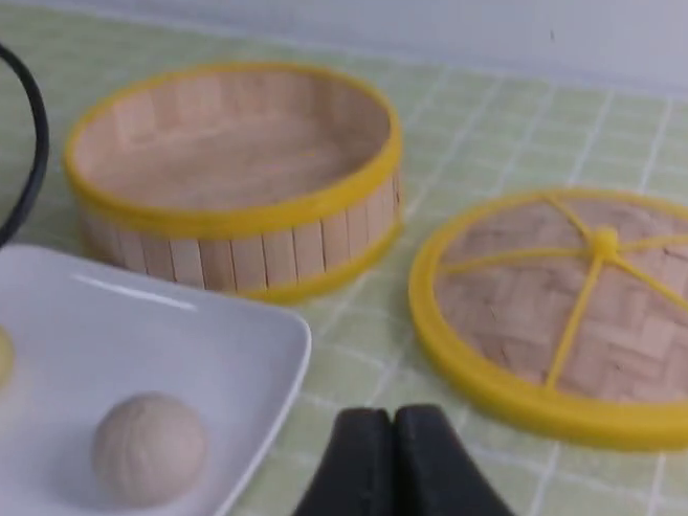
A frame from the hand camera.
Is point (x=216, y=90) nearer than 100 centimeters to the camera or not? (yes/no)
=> yes
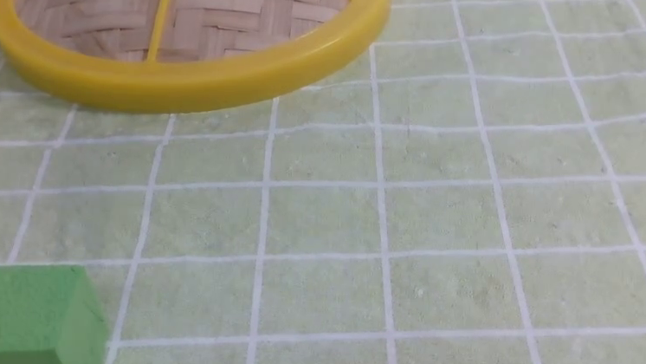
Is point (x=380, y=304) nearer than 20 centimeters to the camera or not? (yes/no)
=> no
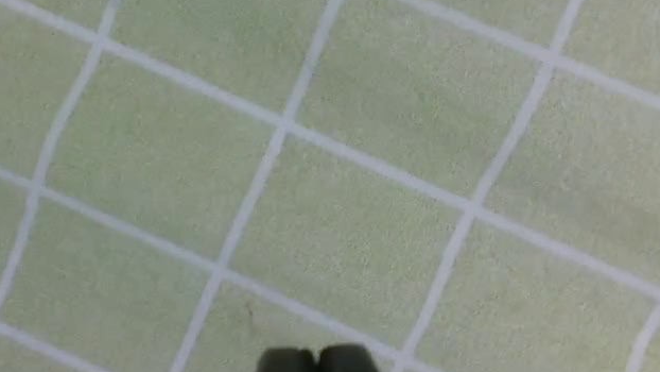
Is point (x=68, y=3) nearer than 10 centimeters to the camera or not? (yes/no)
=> no
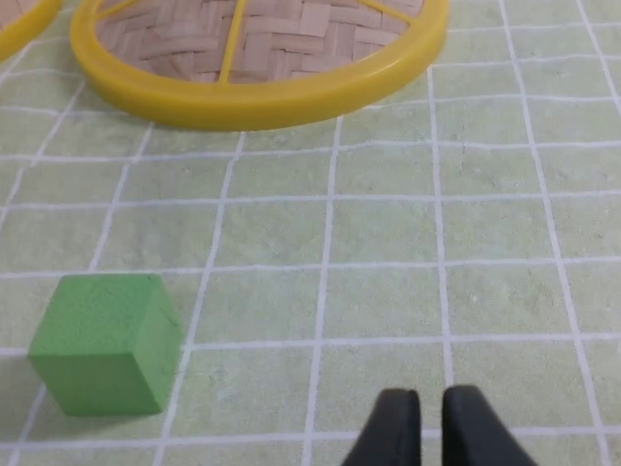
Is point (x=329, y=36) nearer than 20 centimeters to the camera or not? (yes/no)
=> no
